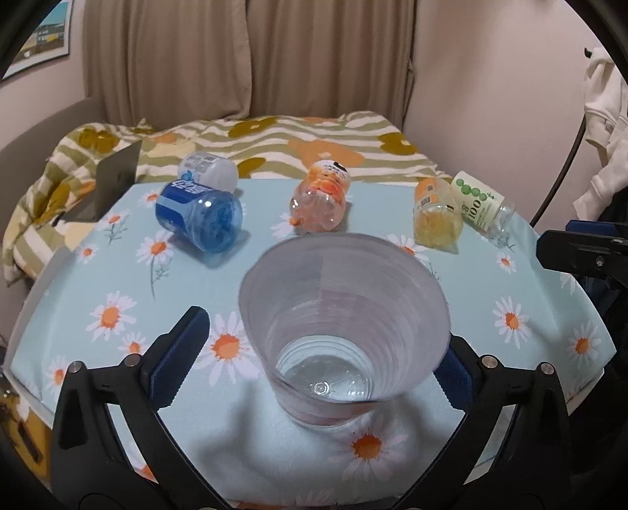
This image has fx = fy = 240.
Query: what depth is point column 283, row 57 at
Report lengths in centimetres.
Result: 113.3 cm
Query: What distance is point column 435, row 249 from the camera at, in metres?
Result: 0.268 m
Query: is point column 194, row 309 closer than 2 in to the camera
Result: no
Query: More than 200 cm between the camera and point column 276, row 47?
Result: no
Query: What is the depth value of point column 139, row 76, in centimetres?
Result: 100.6 cm
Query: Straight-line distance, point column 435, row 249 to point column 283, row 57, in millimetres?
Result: 1430 mm
